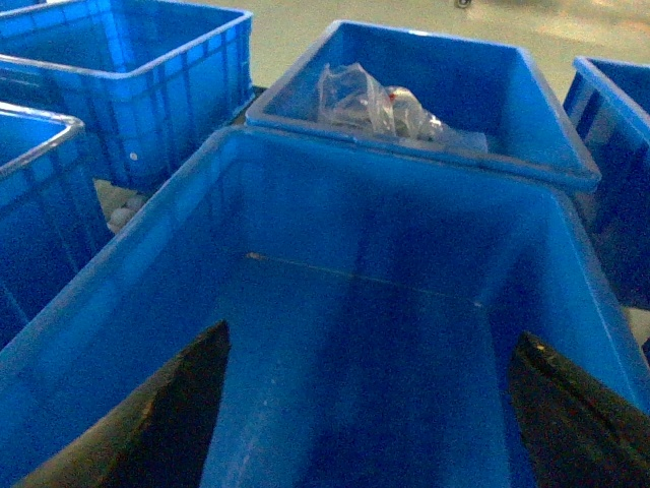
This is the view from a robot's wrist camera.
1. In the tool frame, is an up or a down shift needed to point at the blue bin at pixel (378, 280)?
down
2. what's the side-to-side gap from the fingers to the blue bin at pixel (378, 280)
right: 4.4 cm
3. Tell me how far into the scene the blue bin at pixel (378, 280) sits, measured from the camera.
about 47.1 cm
